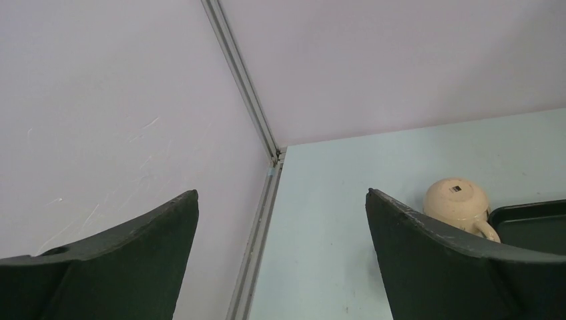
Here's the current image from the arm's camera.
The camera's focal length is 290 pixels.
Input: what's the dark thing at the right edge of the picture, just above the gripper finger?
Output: a black tray or bin
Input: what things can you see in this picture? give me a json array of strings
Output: ["black gripper fingers", "rounded tan object", "black tray or bin", "pale tabletop", "white wall panels", "metal frame bars"]
Input: In the actual world, the point at (454, 201) is how far from pixel (174, 255)? I need it in metres. Leave out the unit.
Output: 0.47
Input: From where this photo was taken, how far away is pixel (75, 83)? I need it in metres. Leave out the unit.
Output: 0.33
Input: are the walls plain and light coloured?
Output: yes, they are
Input: Camera distance of pixel (174, 255)? I need it in metres. Leave out the unit.
Output: 0.12
Input: Who is nearer to the camera, the point at (454, 201) or pixel (94, 299)?
Output: pixel (94, 299)
